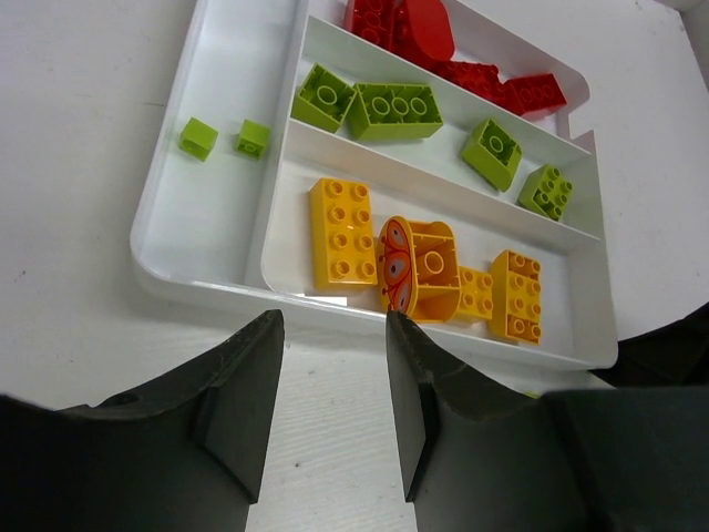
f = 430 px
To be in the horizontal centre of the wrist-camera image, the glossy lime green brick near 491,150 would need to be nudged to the left.
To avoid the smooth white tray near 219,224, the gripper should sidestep right.
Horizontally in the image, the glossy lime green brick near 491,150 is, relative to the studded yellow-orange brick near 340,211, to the right.
